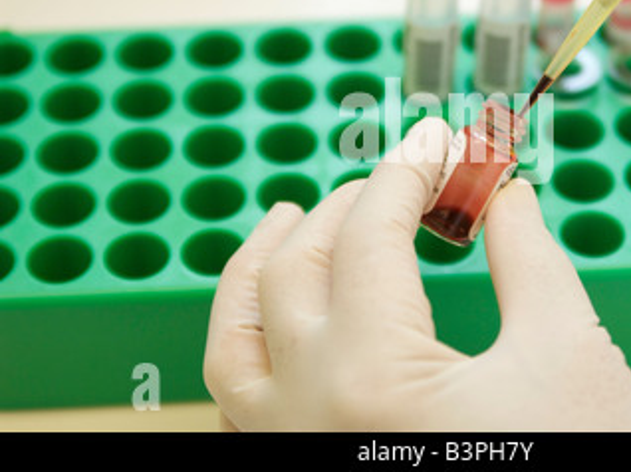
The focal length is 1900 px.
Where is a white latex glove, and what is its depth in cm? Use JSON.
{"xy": [379, 326], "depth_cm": 44.4}
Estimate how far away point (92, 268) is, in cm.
50.8
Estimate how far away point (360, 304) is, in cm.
44.6
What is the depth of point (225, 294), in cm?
48.2
